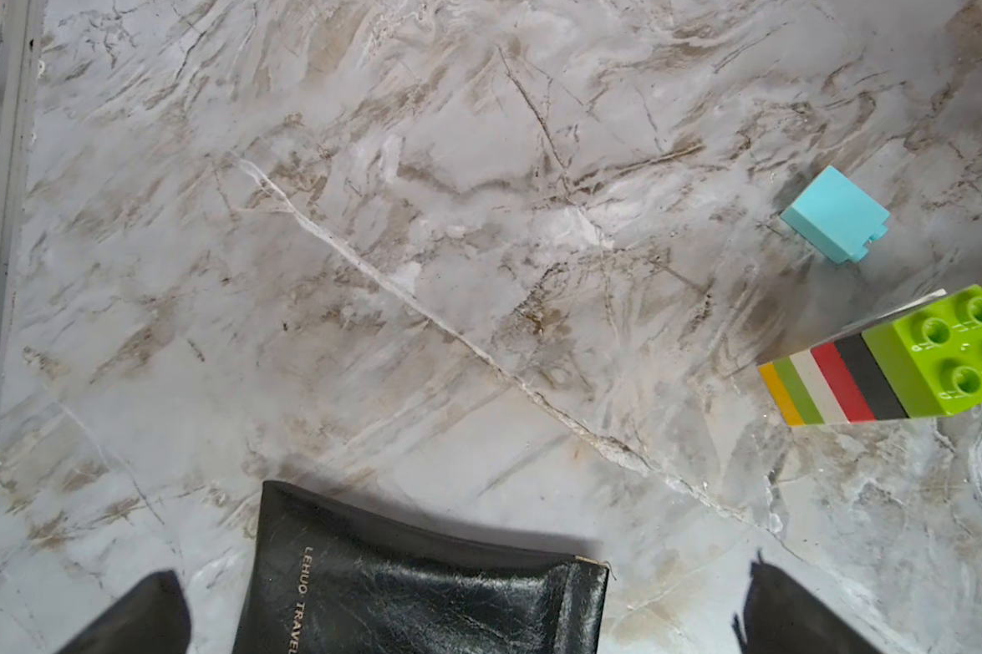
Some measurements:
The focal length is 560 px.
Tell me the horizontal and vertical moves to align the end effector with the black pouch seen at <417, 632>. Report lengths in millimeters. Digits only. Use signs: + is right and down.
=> -22, 176
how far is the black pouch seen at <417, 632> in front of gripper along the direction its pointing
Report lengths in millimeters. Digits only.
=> 108
